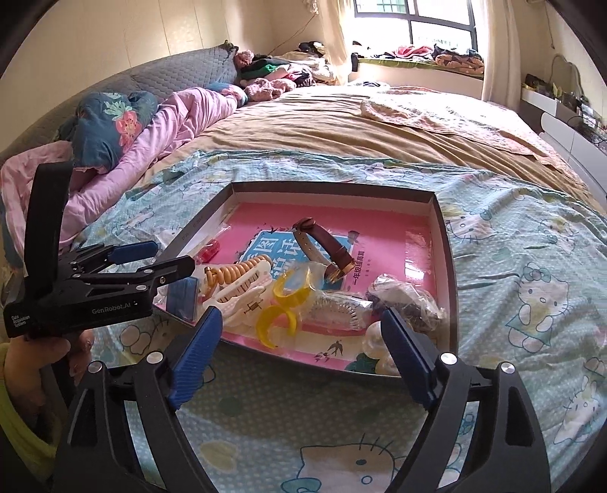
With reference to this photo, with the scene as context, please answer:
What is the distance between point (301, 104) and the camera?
969mm

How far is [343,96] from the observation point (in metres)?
1.00

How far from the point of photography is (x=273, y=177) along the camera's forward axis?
16.38 inches

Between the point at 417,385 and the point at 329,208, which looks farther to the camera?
the point at 329,208

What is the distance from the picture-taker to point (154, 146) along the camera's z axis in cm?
65.1

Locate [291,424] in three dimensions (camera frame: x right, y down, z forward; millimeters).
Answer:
(-7, 131, 139)

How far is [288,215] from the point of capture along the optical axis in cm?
31.9

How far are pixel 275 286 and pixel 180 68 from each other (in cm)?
192.9

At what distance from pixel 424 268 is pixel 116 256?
1.043ft

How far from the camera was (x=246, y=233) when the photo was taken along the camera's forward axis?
0.31 metres

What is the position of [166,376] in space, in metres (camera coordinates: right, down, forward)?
(-0.048, 0.045, 0.064)

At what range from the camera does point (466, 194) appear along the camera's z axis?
29.1 centimetres

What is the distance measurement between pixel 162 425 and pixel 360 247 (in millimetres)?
242

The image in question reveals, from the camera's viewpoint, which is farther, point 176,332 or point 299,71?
point 299,71

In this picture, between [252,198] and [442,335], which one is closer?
[442,335]

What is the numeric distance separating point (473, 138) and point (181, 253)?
71.4cm

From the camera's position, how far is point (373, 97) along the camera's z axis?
90.1cm
